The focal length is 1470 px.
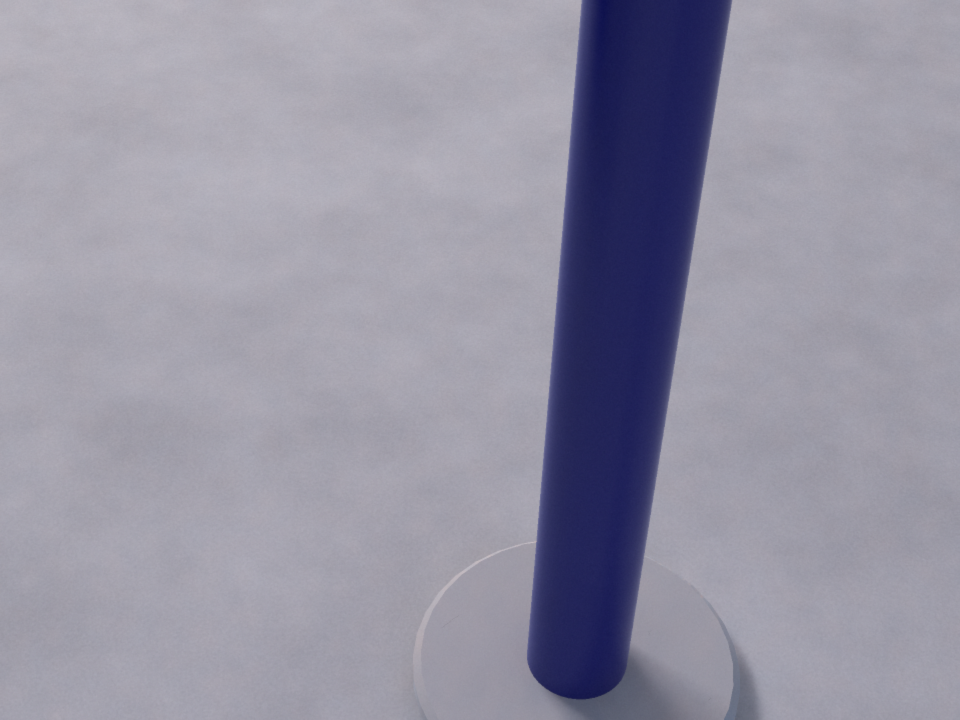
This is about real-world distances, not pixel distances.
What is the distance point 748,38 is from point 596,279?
384 mm

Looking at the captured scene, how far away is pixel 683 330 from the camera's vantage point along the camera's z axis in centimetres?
48.3

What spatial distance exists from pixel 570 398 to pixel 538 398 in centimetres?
15.5

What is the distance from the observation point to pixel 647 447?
30.9cm

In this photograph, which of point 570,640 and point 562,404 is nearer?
point 562,404

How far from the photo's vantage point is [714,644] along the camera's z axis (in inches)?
14.84

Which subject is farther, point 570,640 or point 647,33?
point 570,640

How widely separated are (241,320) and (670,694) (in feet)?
0.64

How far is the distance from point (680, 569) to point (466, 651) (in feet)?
0.23

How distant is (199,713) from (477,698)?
7.0 centimetres

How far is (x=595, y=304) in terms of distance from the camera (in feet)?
0.92

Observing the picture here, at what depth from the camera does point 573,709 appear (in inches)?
14.21

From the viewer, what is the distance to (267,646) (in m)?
0.38

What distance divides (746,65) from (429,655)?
335 mm

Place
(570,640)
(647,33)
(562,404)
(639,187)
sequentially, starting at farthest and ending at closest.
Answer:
(570,640)
(562,404)
(639,187)
(647,33)

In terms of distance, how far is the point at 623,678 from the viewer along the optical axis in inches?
14.50

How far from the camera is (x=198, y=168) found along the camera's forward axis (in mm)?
544

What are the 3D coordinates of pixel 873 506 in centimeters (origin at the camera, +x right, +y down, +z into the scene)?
(11.4, 4.3, 42.6)

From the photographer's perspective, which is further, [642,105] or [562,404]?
[562,404]

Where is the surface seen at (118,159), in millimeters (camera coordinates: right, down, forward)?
(-135, -75, 547)

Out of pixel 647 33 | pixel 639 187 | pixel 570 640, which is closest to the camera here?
pixel 647 33

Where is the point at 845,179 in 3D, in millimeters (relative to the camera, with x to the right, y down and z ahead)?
(137, -68, 551)

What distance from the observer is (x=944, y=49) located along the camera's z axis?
627 mm
